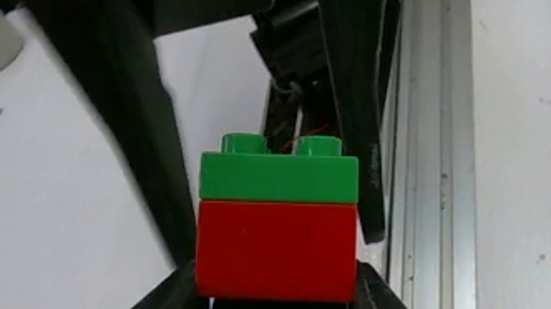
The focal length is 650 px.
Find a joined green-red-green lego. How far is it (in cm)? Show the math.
Location: (243, 171)
Endpoints: (202, 166), (357, 170)
Size in pixels = sqrt((357 - 202)^2 + (170 - 166)^2) = 155 px
Physical size ≈ 3.1 cm
Distance from the camera = focal length * physical size / size in pixels = 650 * 3.1 / 155 = 13.0 cm
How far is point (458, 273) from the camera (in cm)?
47.2
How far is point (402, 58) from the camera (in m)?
0.622
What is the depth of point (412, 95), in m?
0.590
